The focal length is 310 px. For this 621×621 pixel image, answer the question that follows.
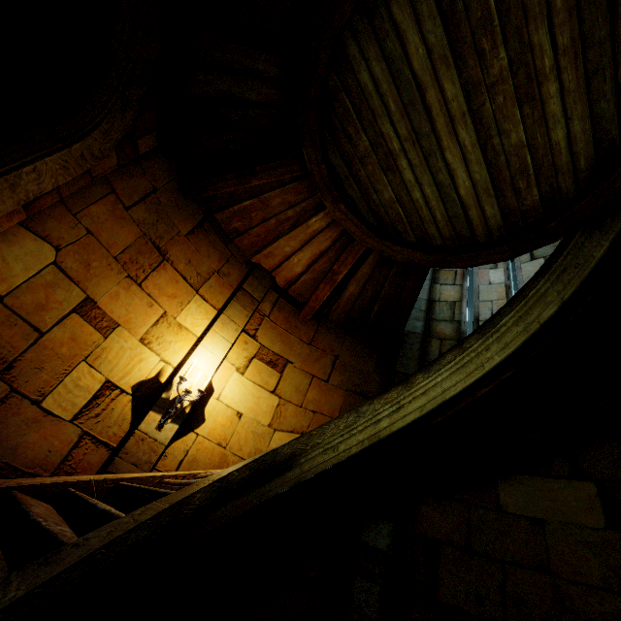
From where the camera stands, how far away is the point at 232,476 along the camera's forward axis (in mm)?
2344

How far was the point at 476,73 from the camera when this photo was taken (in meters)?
3.13

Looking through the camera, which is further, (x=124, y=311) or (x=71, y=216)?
(x=124, y=311)

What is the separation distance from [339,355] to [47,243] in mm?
5021

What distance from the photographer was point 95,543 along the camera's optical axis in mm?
1778

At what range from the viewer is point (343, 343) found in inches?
266

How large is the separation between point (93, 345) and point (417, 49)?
16.9 ft

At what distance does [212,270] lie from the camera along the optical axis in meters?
5.82

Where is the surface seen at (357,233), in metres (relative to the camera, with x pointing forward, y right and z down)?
(4.68, 0.71, -1.16)

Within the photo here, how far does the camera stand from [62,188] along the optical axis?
12.3ft

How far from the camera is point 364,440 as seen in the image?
3.04 m

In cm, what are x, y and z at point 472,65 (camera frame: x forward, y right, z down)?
(310, 161, -245)

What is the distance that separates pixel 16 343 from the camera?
3.48m

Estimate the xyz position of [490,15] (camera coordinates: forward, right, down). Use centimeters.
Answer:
(282, 164, -269)

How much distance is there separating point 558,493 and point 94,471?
20.0 feet

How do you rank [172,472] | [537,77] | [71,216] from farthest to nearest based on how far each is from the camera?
[172,472] → [71,216] → [537,77]

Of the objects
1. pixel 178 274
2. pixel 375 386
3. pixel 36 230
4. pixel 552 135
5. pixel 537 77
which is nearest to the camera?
pixel 537 77

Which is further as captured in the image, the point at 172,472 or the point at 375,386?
the point at 375,386

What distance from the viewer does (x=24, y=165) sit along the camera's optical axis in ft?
10.3

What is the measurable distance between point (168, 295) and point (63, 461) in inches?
100

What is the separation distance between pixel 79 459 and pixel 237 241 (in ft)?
14.2

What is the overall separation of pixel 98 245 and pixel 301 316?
378 centimetres
